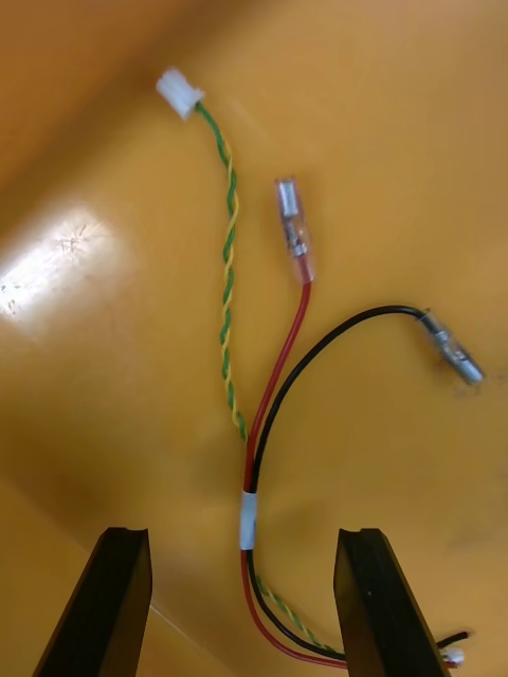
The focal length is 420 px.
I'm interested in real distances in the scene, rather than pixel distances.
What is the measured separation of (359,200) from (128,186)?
52 mm

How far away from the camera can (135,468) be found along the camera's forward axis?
123 millimetres

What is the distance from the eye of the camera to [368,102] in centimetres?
8.5

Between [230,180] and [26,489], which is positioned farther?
[26,489]

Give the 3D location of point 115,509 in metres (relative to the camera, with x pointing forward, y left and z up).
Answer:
(0.129, 0.040, -0.053)

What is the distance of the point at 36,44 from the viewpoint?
0.217ft

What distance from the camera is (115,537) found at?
0.320 feet

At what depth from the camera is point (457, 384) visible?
0.354 ft

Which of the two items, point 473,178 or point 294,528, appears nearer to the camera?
point 473,178

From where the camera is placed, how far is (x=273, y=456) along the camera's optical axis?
0.390ft

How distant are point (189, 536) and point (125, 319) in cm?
7.4

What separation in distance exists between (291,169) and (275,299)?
3.0 centimetres

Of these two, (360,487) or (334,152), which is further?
(360,487)

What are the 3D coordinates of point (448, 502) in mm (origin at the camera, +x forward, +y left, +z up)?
(122, -60, -49)

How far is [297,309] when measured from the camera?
10.2 centimetres

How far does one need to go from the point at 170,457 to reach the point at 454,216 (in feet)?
0.316

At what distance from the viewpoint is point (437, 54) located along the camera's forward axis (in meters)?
0.081
